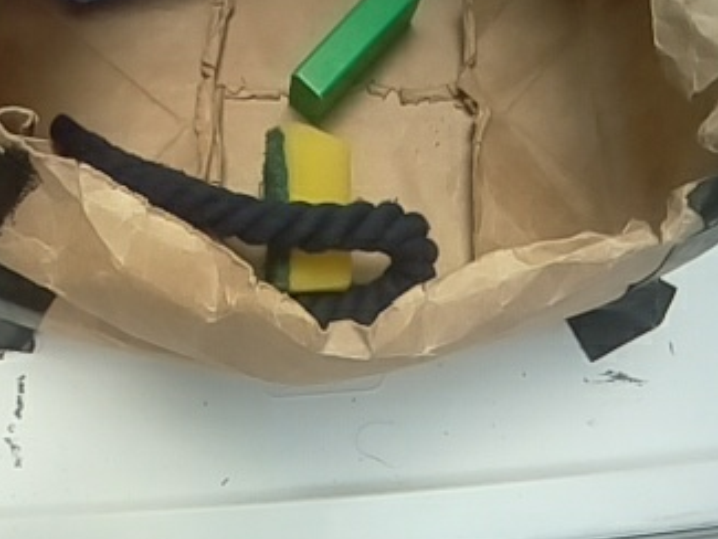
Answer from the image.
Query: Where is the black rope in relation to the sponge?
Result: The black rope lies across the top of the sponge.
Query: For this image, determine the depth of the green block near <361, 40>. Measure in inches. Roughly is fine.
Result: 11 in
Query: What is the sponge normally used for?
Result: It is normally used for scrubbing and washing dishes or surfaces.
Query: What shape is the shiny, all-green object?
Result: A long rectangular block
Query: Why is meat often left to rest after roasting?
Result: Resting helps the meat keep its juices when it is cut.
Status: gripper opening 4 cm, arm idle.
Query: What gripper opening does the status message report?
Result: The status message reports a gripper opening of 4 cm.
